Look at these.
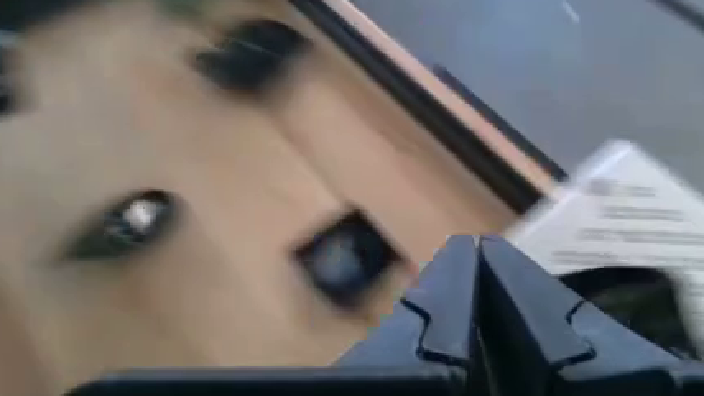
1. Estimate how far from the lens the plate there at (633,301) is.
18.2 centimeters
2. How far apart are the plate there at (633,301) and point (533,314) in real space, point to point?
13.9 centimeters
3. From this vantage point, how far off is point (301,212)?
42.8 centimeters
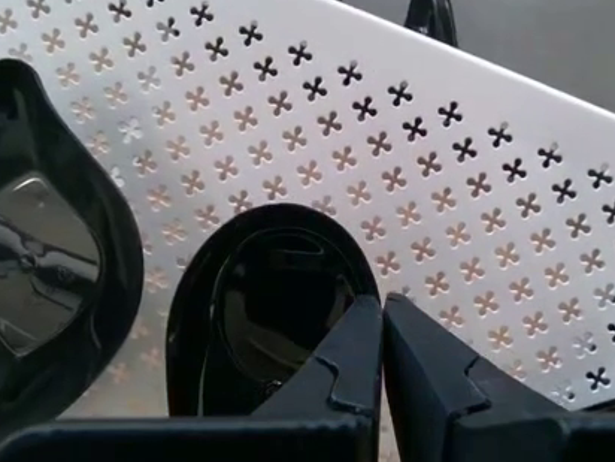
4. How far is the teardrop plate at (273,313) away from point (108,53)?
9.5 centimeters
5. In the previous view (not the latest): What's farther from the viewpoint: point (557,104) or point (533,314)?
point (557,104)
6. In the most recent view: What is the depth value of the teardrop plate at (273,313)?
14.0 centimeters
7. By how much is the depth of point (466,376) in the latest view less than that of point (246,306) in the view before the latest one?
33.1 centimeters
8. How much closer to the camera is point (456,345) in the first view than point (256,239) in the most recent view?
7.9 centimeters
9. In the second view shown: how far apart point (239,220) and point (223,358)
4.0 centimeters
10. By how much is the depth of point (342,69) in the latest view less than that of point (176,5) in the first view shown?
41.8 centimeters
